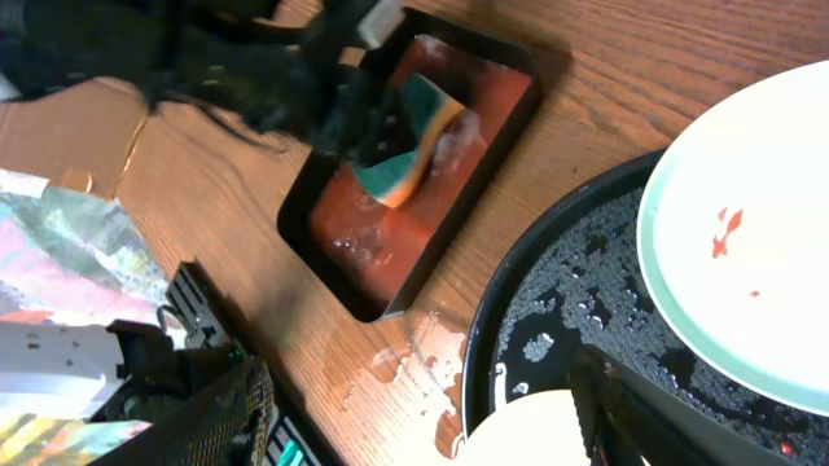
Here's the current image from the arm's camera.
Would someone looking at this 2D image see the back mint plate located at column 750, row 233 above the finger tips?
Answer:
Yes.
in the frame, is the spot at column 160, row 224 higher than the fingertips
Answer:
Yes.
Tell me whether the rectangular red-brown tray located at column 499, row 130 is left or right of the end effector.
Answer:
Right.
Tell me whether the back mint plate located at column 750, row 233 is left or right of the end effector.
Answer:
Right.
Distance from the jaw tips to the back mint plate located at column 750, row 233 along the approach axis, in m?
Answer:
0.154 meters.
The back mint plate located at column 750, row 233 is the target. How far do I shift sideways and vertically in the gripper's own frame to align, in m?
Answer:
Right by 0.201 meters, down by 0.033 meters.
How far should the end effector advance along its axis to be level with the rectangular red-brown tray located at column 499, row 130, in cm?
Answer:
30.5 centimeters.
